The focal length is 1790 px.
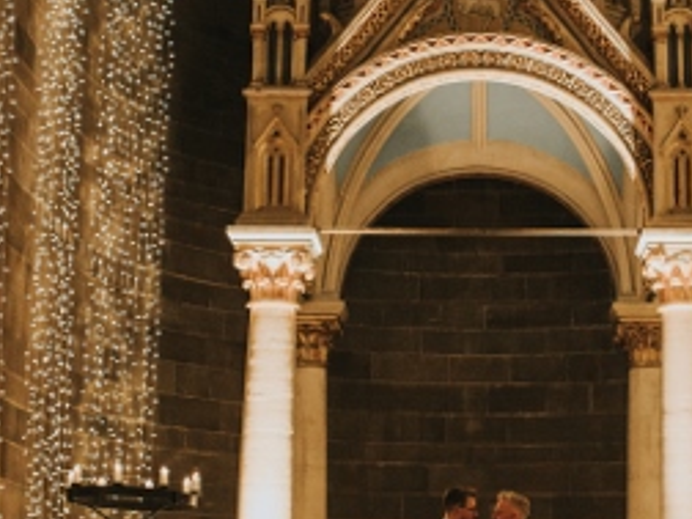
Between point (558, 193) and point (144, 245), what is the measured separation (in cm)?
431

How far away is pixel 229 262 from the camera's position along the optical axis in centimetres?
1916

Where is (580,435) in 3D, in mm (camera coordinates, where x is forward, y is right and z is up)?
(20067, 2645, -1979)

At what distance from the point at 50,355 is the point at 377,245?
555 centimetres

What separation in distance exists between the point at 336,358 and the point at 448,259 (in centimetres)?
174

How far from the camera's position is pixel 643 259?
1544cm

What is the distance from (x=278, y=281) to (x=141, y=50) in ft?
13.0

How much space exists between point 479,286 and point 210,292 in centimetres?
336

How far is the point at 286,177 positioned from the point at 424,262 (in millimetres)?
5025

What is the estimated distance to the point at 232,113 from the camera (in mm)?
19450

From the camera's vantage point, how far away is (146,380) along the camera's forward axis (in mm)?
18123

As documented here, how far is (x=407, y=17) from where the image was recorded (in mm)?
16021

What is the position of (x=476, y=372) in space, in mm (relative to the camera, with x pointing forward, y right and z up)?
(20379, 1491, -1282)

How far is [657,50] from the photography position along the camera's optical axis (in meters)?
15.7

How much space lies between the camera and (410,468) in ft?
66.1

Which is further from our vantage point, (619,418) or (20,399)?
(619,418)

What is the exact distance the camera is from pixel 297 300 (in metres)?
15.8

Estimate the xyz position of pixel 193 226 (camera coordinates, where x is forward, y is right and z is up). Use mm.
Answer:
(18920, -1588, 351)

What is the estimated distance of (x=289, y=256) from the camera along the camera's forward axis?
15536mm

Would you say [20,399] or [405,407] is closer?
[20,399]
